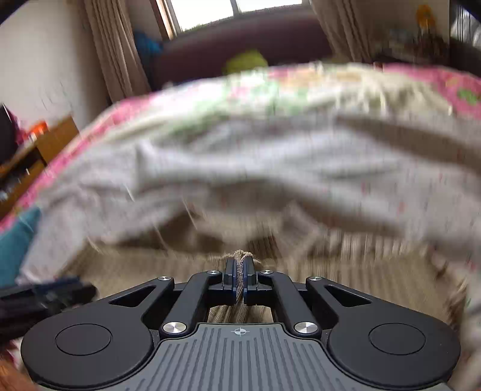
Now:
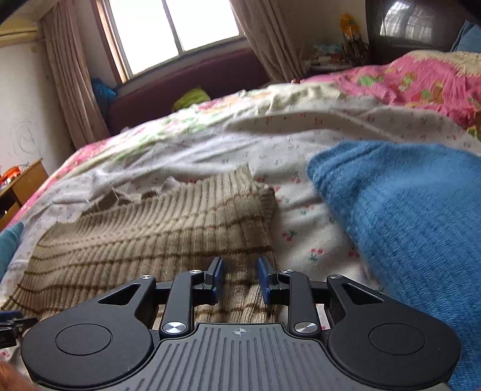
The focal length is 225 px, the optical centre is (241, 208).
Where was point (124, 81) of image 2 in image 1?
[171, 38]
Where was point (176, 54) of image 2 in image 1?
[231, 15]
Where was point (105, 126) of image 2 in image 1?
[147, 81]
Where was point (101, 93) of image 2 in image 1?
[144, 47]
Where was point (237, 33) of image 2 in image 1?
[301, 2]
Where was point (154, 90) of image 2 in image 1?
[204, 48]
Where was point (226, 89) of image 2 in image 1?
[287, 57]
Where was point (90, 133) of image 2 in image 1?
[129, 87]
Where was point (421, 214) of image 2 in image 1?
out of view
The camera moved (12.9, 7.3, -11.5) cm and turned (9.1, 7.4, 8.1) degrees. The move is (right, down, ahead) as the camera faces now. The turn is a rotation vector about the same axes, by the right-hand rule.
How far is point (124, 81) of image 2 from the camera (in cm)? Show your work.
Match in image 1: (171, 38)
Lens distortion: too large to triangulate
Depth by eye ~ 187.2 cm
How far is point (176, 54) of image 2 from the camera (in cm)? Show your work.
Match in image 1: (231, 15)
Lens distortion: too large to triangulate
Depth by eye ~ 186.2 cm
